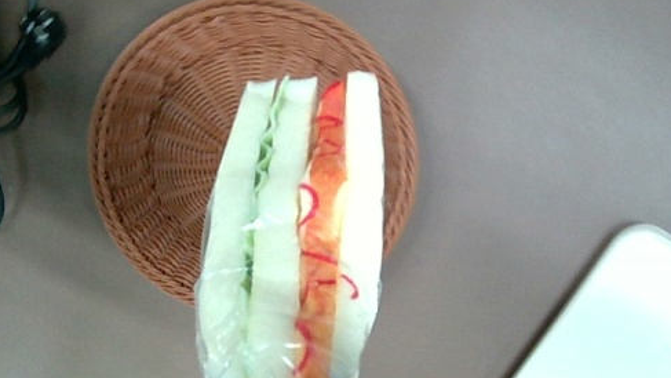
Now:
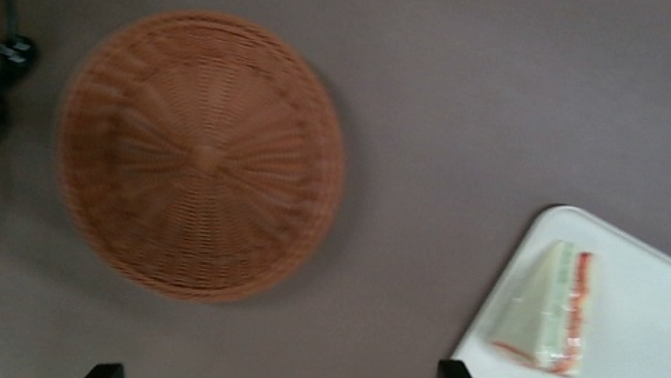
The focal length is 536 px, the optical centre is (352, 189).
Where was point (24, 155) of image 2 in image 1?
[43, 146]
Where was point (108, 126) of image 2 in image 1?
[146, 119]
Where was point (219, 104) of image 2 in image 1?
hidden
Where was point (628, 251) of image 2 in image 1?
out of view
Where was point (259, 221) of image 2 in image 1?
hidden
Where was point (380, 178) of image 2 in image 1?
[449, 188]
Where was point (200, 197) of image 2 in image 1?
hidden
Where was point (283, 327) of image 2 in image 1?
hidden
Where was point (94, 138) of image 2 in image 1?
[130, 132]
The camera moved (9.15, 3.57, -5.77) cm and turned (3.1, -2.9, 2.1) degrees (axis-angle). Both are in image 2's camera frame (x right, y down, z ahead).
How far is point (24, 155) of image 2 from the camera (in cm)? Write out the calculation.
In image 1: (43, 146)
Lens distortion: small
Corrected for the turn = (43, 146) rotated by (-3.1, 2.9, -2.1) degrees = (78, 186)
Disparity in x = 78 − 24 = 54 px
Pixels from centre = 78 − 352 = -274 px
Depth = (focal length × move right − pixels from centre × move ahead) / disparity = (536 × 9.15 − (-274) × (-5.77)) / 54 = (4904.4 − 1580.98) / 54 = 3323.42 / 54 = 61.5 cm
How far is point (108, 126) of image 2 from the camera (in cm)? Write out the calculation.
In image 1: (146, 119)
Lens distortion: small
Corrected for the turn = (146, 119) rotated by (-3.1, 2.9, -2.1) degrees = (176, 156)
Disparity in x = 176 − 108 = 68 px
Pixels from centre = 176 − 352 = -176 px
Depth = (focal length × move right − pixels from centre × move ahead) / disparity = (536 × 9.15 − (-176) × (-5.77)) / 68 = (4904.4 − 1015.52) / 68 = 3888.88 / 68 = 57.2 cm
